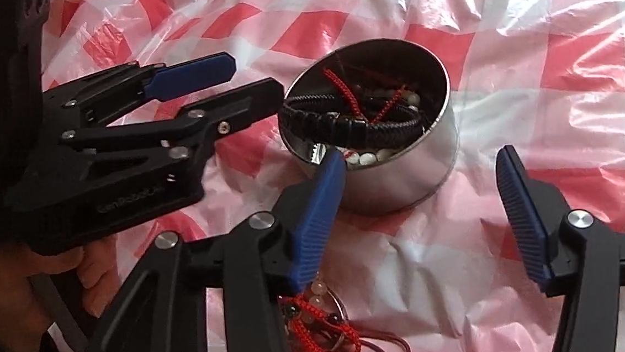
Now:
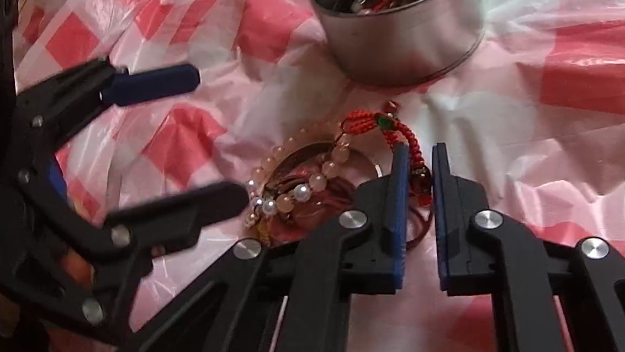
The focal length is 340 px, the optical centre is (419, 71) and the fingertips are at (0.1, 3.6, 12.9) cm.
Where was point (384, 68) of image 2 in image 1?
[356, 204]
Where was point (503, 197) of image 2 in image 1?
[462, 335]
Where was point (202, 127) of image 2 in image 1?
[189, 235]
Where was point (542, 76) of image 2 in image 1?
[504, 234]
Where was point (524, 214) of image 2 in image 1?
[477, 351]
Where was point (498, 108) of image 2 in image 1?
[460, 261]
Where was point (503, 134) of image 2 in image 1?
[464, 283]
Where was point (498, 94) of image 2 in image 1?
[461, 250]
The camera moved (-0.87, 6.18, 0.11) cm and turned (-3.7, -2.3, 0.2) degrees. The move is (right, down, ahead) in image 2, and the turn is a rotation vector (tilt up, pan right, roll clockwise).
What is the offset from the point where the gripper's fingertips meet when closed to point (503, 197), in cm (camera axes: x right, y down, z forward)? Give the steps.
In image 1: (462, 335)
Lens distortion: too large to triangulate
Estimated depth ≈ 12.2 cm
Right of the camera ≈ 3.2 cm
Down from the camera ≈ 4.8 cm
Offset = (right, down, depth) - fingertips = (3.2, 4.8, 12.2) - (0.1, 3.6, 12.9) = (3.1, 1.2, -0.7) cm
Between the fingers? maybe
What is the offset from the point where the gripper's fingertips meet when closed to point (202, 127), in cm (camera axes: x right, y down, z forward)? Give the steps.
In image 1: (189, 235)
Lens distortion: too large to triangulate
Estimated depth ≈ 17.6 cm
Right of the camera ≈ -13.4 cm
Down from the camera ≈ 3.4 cm
Offset = (right, down, depth) - fingertips = (-13.4, 3.4, 17.6) - (0.1, 3.6, 12.9) = (-13.5, -0.2, 4.7) cm
Between the fingers? no
